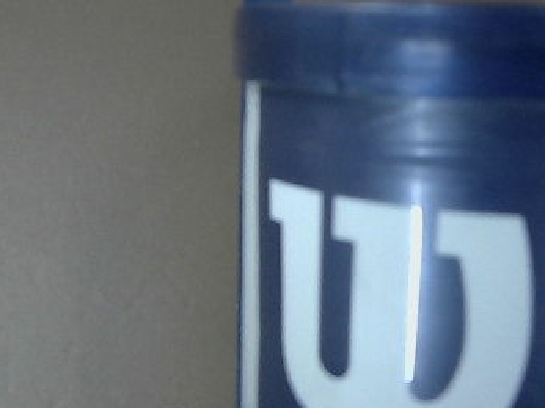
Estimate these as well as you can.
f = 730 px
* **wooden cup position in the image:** Wooden cup not found.
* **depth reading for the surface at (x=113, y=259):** 16.7 cm.
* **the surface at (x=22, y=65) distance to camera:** 16.0 cm.
